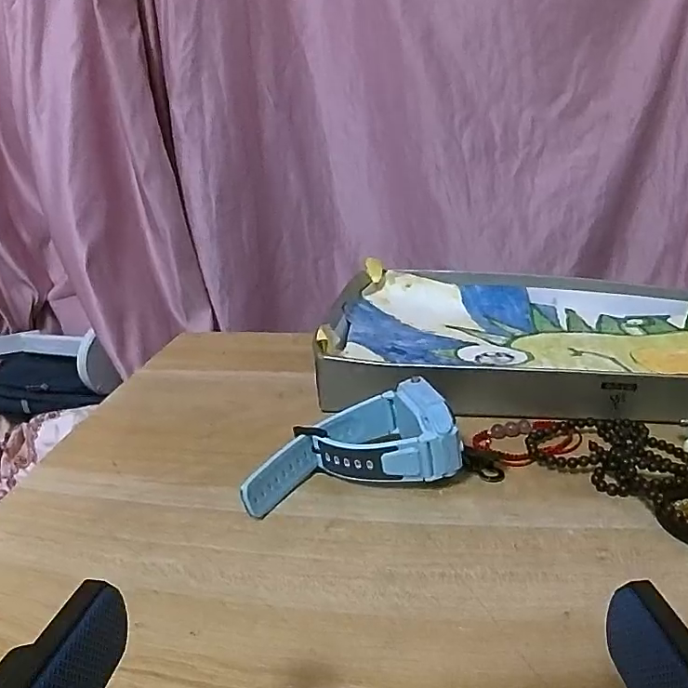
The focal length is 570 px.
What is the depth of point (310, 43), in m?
0.826
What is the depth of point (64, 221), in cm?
75.3
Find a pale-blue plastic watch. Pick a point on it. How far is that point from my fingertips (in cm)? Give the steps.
Where the fingertips would meet: at (360, 573), depth ≈ 13.1 cm
Pale-blue plastic watch: at (386, 423), depth ≈ 30.1 cm
Forward = object depth - fingertip depth = 30.1 - 13.1 = 17.0 cm
Right of the fingertips ≈ 1.3 cm
Down from the fingertips ≈ -3.5 cm
Total distance = √(forward² + right² + down²) = √(17.0² + 1.3² + (-3.5)²) = 17.4 cm
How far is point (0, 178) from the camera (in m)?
0.911
